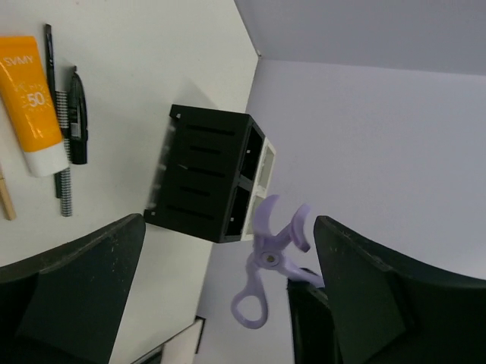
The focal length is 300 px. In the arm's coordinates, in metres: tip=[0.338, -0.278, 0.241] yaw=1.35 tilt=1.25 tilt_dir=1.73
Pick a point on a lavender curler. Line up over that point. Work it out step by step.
Lavender curler: pixel (267, 254)
Going straight down, the gripper lands: left of the picture
Offset right in the picture ≈ 0.007 m
Offset up in the picture ≈ -0.024 m
Picture right, in the arm's axes = (cos(yaw), sin(yaw)) = (cos(1.35), sin(1.35)) = (0.219, 0.976)
Picture up, in the arm's axes = (-sin(yaw), cos(yaw)) = (-0.976, 0.219)
Move = offset right × picture right + offset up × picture up = 0.007 × (0.219, 0.976) + (-0.024) × (-0.976, 0.219) = (0.025, 0.002) m
New position = tip + move = (0.338, -0.278) + (0.025, 0.002) = (0.363, -0.276) m
Length of the move = √(0.025² + 0.002²) = 0.025 m
Lined up to begin with (within 0.02 m)? 0.025 ≥ 0.02, so no
